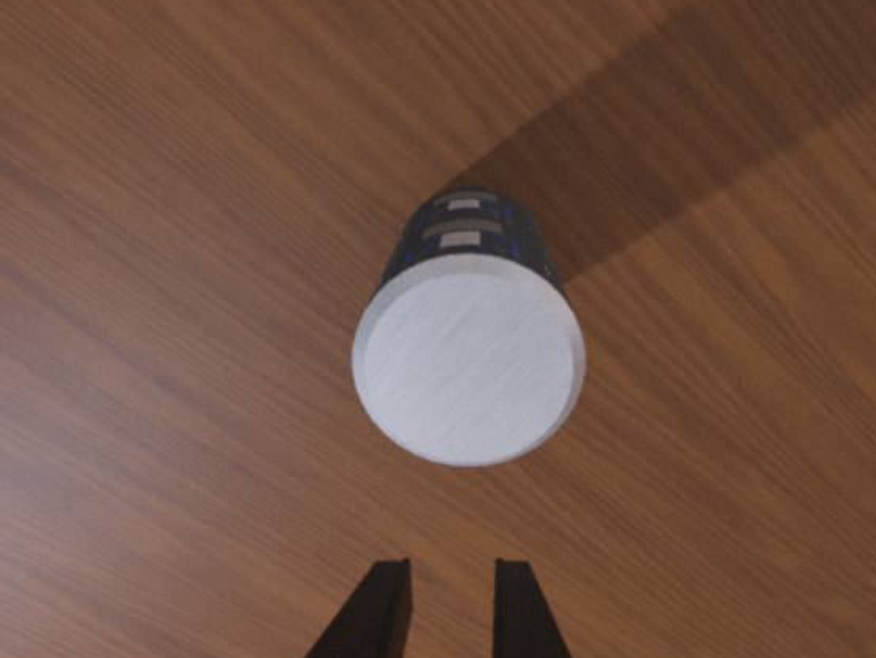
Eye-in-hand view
Find: distance between gripper tips and the can at (x=469, y=333).

2.9 inches

Would you say the surface at (x=377, y=56) is left or right of the gripper?

left

Tell me the sideways offset of the surface at (x=84, y=438) relative to the end effector.

left 8.0 inches

